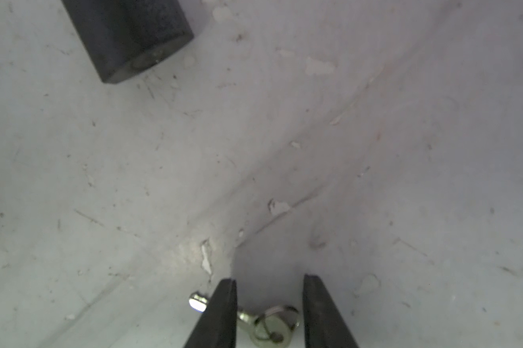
Which is it in the photo: is the padlock to the left or to the right of the silver key?
Left
Picture-wise, does getting the padlock to the silver key require moving it down or up?
Down
